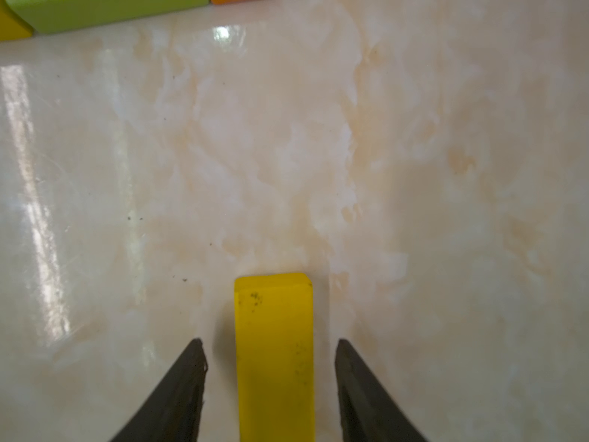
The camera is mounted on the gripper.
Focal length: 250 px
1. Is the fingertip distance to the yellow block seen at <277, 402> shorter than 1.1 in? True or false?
True.
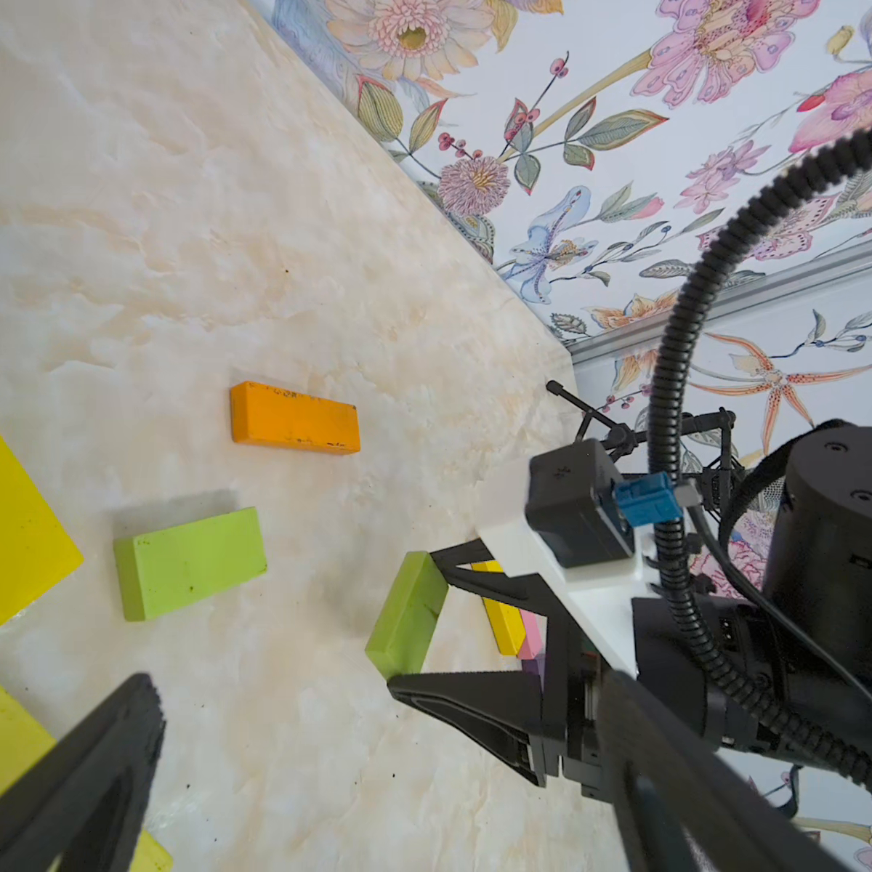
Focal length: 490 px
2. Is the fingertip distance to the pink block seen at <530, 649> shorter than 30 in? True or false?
True.
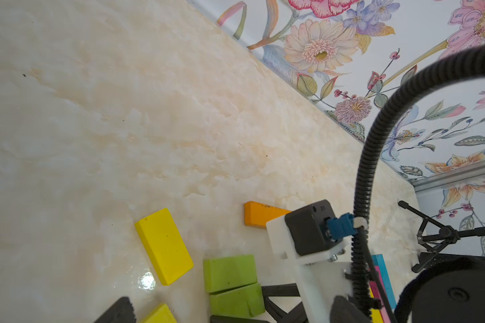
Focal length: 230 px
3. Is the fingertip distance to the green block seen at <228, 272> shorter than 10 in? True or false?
True.
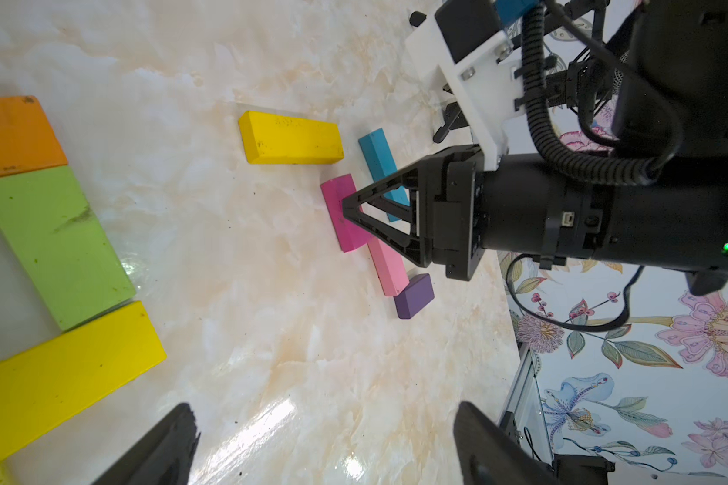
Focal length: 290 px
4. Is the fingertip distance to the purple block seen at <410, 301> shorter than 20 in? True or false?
True.
